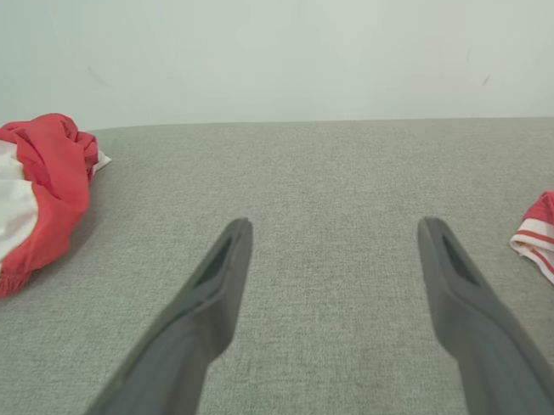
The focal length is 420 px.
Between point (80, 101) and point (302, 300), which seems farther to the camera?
point (80, 101)

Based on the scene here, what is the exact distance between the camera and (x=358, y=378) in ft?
0.625

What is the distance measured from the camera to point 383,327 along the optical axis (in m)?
0.210

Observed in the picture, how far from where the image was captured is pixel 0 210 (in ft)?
0.872

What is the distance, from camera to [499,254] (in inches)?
9.45

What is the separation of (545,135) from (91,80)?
24.53 inches

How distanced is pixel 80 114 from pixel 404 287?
24.54 inches

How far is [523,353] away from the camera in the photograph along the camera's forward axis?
0.212 ft

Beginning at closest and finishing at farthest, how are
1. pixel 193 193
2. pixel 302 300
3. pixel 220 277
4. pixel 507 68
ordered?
pixel 220 277 → pixel 302 300 → pixel 193 193 → pixel 507 68

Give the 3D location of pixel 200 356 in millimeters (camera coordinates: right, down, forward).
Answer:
(-14, 29, 79)

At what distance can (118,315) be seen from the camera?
0.240m

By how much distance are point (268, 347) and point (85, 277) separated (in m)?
0.132

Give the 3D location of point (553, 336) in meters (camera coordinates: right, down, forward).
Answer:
(0.142, 0.067, 0.192)

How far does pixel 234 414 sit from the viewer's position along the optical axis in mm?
187

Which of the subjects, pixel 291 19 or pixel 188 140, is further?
pixel 291 19

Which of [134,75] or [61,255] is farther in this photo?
[134,75]

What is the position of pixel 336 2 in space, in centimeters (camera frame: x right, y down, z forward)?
(8.2, -28.1, 56.2)

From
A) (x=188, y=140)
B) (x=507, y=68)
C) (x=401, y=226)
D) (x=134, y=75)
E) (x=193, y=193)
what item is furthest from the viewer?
(x=134, y=75)

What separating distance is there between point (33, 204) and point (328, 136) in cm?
25.5

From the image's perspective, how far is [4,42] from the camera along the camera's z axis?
2.119 feet

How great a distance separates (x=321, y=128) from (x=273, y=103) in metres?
0.225

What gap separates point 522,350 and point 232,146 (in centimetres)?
37.0

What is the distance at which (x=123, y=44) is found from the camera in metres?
0.627
